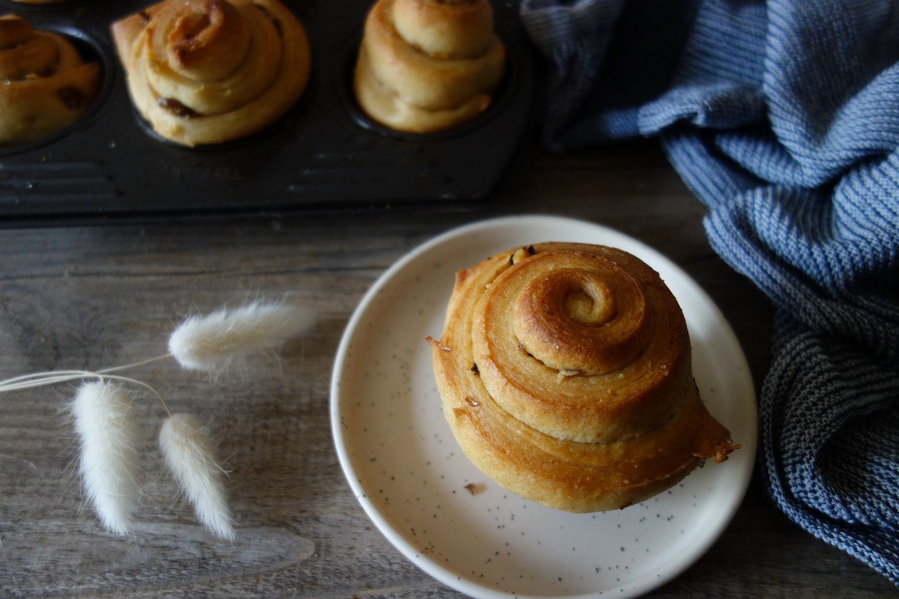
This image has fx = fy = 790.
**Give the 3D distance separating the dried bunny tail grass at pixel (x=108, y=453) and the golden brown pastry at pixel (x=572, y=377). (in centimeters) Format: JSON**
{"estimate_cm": 14.7}

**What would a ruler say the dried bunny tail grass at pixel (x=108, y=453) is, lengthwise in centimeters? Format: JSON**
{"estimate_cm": 4.9}

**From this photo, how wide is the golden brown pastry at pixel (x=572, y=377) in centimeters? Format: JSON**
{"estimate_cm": 8.6}

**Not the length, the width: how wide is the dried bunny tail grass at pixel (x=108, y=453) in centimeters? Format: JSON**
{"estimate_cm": 1.7}

